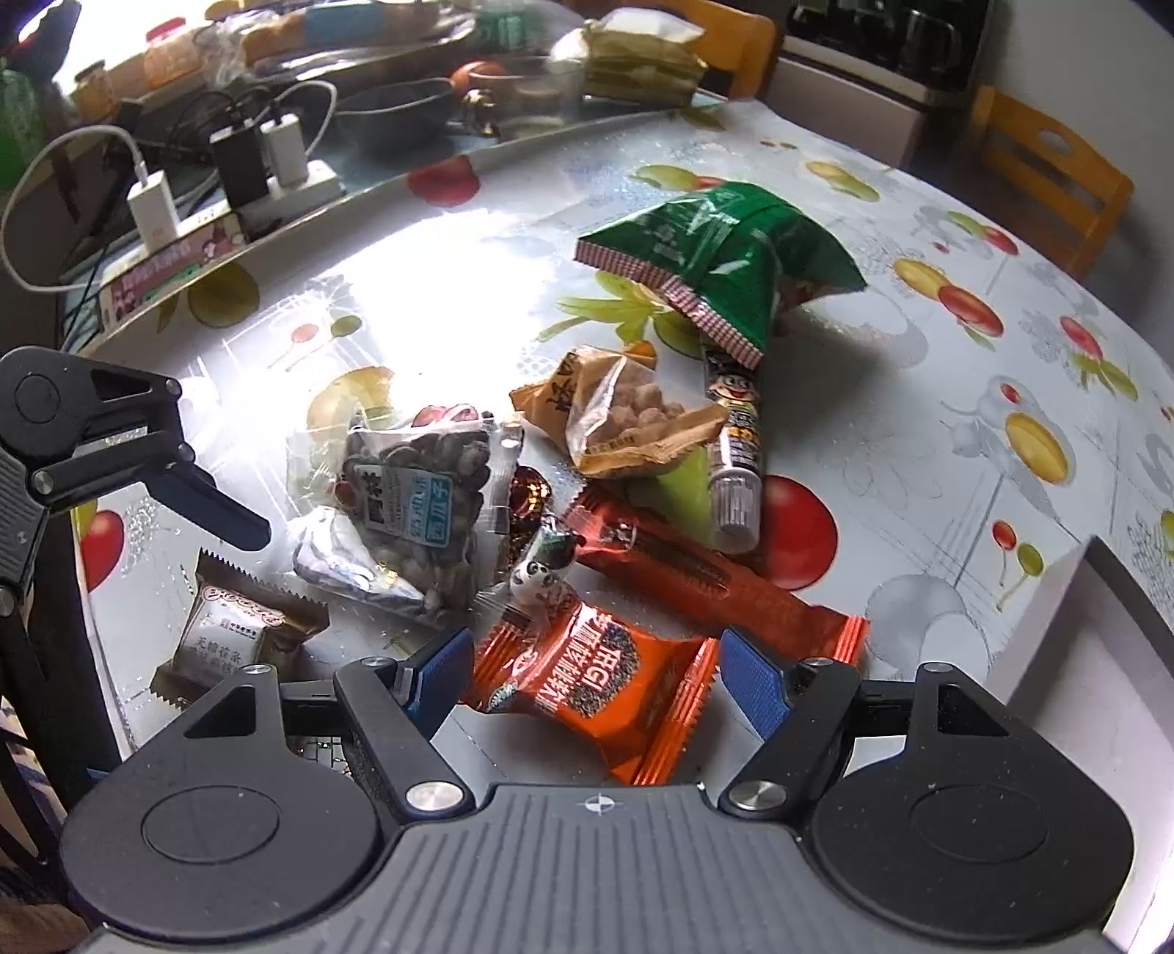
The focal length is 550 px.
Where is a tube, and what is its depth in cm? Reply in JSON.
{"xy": [738, 456], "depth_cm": 21.3}
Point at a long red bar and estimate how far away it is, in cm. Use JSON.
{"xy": [705, 580], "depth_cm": 18.9}
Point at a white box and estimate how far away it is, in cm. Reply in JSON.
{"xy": [1065, 588], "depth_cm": 15.9}
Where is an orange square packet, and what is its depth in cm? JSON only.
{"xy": [602, 683], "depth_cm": 16.0}
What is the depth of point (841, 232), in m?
0.375
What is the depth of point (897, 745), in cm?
16.2
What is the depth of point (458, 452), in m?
0.189
